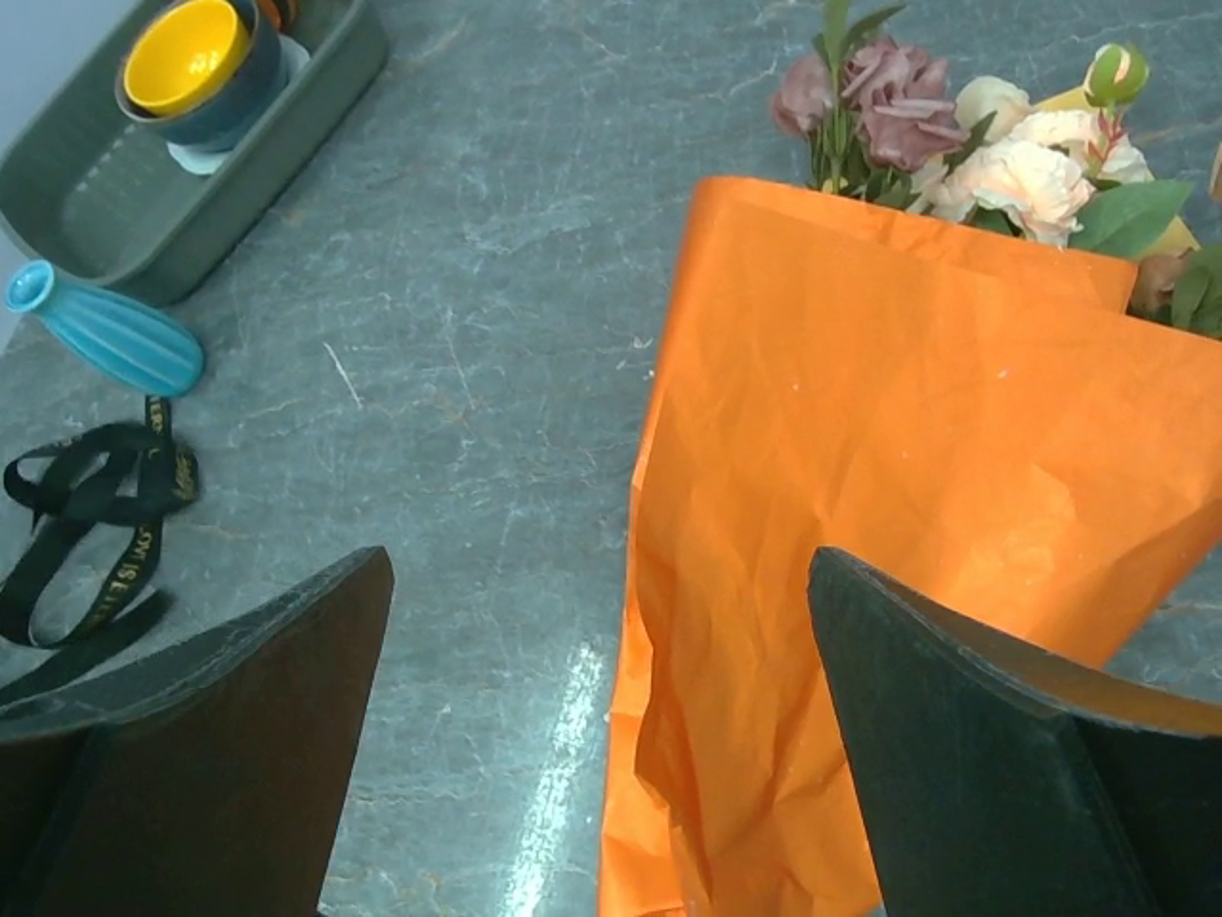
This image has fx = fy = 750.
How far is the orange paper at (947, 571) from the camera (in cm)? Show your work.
Actual span ≈ 20.3 cm
Opposite edges: (629, 543), (1167, 592)
Span in pixels = sqrt((1167 - 629)^2 + (592 - 543)^2) = 540 px
Distance = focal length * actual span / span in pixels = 750 * 20.3 / 540 = 28.2 cm
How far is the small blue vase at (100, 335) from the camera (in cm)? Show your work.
Actual span ≈ 5.0 cm
Opposite edges: (88, 361), (121, 296)
Span in pixels = sqrt((121 - 88)^2 + (361 - 296)^2) = 73 px
Distance = focal length * actual span / span in pixels = 750 * 5.0 / 73 = 51.4 cm
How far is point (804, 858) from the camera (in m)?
0.30
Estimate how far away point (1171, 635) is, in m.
0.34
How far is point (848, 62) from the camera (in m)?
0.39
